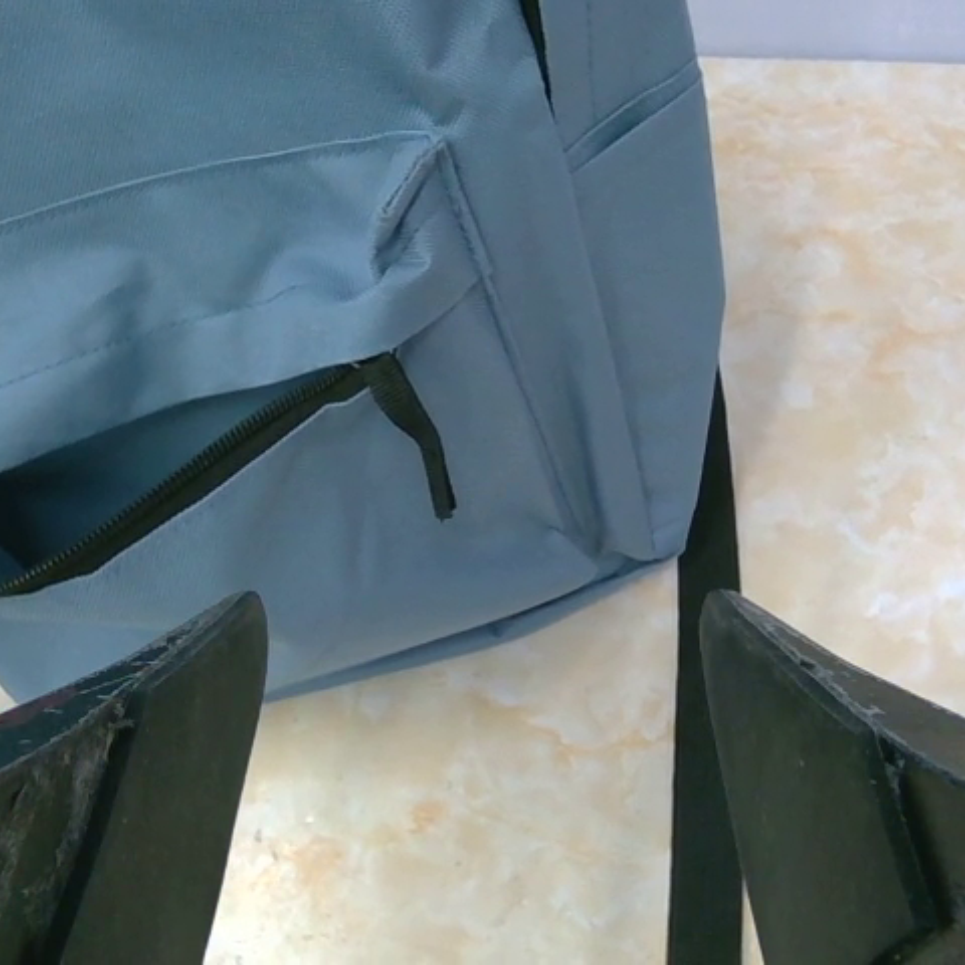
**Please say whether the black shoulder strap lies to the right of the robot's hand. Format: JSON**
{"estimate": true}

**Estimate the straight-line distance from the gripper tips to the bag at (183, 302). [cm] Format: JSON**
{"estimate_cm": 16.3}

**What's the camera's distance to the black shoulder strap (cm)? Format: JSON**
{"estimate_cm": 31.1}

